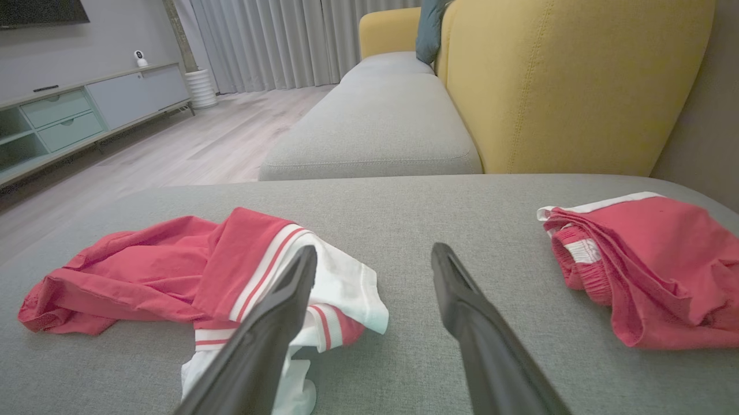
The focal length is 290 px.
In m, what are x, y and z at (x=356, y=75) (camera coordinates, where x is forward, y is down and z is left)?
(1.632, -0.899, 0.077)

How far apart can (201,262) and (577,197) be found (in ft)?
1.566

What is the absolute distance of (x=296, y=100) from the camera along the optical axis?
296.0cm

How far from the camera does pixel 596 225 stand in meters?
0.235

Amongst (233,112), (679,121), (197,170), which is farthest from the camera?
(233,112)

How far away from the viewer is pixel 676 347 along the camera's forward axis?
18.0 centimetres

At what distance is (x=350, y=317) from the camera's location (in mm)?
195

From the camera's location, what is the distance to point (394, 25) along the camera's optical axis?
2.379 m

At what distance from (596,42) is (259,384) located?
24.54 inches

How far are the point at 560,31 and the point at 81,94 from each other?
8.772 ft

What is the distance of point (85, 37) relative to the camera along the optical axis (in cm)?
209.0

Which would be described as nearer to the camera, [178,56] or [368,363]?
[368,363]

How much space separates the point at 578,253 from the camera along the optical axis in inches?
9.20

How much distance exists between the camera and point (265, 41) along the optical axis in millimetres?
3359

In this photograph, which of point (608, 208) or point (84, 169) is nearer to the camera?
point (608, 208)

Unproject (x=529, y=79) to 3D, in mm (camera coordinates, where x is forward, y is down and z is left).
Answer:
(488, -265, -278)

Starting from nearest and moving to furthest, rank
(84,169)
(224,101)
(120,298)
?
(120,298) → (84,169) → (224,101)

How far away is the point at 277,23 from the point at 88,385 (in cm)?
401.5

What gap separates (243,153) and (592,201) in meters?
1.819

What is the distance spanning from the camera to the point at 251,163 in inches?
63.83

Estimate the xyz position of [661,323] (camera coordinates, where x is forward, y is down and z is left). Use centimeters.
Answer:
(18.2, 6.3, -19.6)

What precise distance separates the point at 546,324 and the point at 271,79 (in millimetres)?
4169

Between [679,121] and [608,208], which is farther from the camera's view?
[679,121]
